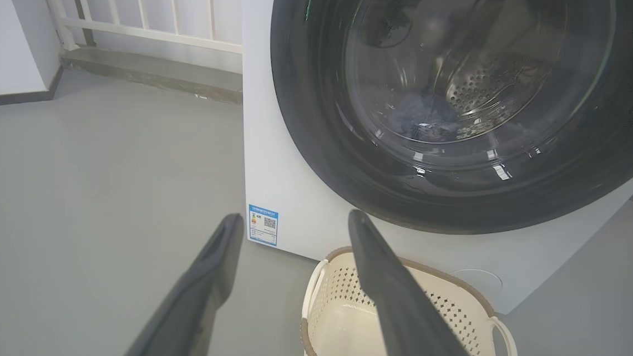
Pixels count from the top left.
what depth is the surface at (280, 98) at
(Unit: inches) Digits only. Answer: 15.6
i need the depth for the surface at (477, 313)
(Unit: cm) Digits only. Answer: 44.9
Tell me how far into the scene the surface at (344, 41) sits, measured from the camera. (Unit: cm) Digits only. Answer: 38.0
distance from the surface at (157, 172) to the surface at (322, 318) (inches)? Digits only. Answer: 26.8
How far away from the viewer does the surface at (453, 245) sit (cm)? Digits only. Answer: 49.9
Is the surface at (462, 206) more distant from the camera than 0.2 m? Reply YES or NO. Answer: YES
